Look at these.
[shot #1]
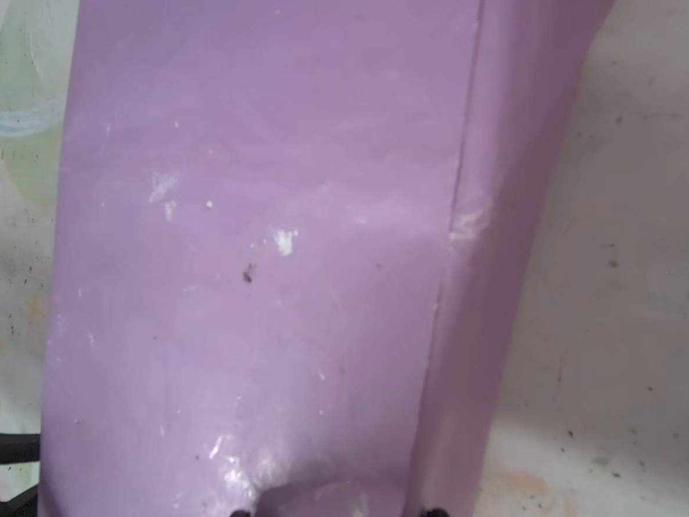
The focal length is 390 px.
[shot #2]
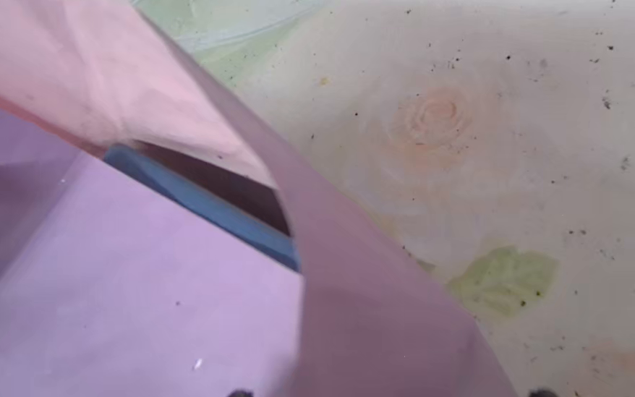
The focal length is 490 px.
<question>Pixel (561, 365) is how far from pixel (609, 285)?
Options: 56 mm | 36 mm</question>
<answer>36 mm</answer>
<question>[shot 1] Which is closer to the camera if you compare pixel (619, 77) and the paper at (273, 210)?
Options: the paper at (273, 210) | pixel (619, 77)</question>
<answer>the paper at (273, 210)</answer>
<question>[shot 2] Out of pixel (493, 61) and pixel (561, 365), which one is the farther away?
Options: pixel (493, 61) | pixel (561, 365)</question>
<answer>pixel (493, 61)</answer>
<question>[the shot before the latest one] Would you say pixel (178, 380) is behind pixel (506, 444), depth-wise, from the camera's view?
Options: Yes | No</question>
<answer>No</answer>
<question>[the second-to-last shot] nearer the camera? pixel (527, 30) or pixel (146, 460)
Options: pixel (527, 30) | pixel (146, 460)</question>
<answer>pixel (527, 30)</answer>
